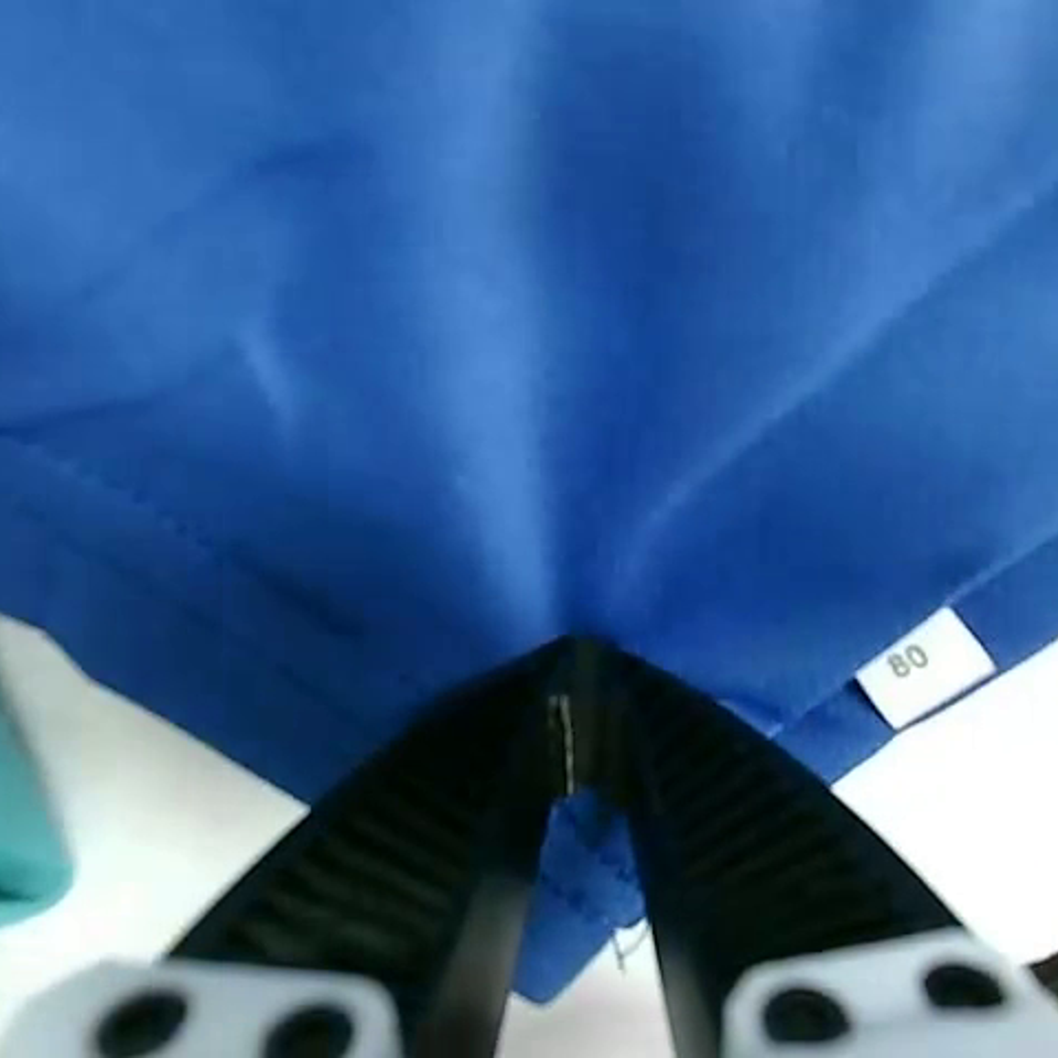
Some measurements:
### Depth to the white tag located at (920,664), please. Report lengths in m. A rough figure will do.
0.13

